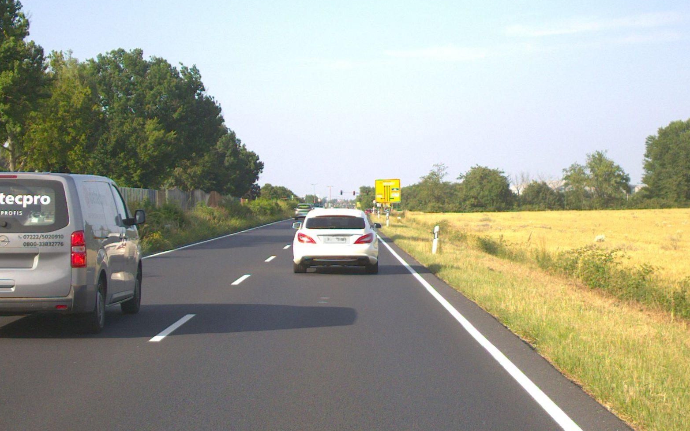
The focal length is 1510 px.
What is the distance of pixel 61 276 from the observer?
1561cm

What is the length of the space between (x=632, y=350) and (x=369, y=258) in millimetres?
15918

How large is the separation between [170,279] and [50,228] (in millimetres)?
14590

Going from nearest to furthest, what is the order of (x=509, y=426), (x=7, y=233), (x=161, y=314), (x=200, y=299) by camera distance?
1. (x=509, y=426)
2. (x=7, y=233)
3. (x=161, y=314)
4. (x=200, y=299)

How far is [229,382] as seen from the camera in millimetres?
13103

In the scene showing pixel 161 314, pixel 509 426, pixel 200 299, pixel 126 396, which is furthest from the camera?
pixel 200 299

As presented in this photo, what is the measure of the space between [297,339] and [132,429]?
6.42 metres

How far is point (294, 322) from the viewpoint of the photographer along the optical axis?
1948 centimetres

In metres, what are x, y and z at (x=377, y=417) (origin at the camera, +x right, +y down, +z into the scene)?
(0.24, 1.45, 10.86)

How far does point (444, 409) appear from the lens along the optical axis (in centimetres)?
1144

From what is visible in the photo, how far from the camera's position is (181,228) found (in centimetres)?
5667

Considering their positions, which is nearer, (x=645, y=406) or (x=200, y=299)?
(x=645, y=406)

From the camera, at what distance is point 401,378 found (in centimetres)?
1344

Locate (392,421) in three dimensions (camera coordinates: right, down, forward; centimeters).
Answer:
(34, 147, 1081)

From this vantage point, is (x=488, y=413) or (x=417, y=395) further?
(x=417, y=395)

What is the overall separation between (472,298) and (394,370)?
35.1 feet

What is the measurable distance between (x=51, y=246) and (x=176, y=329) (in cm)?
305

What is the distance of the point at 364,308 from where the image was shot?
22.3m

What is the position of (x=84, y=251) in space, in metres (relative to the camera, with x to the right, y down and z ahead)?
(-2.75, 0.38, 15.99)

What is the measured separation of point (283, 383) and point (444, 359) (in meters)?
2.62

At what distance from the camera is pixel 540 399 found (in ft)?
39.3

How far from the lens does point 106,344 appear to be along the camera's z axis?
16490 mm

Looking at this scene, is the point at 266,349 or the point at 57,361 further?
the point at 266,349
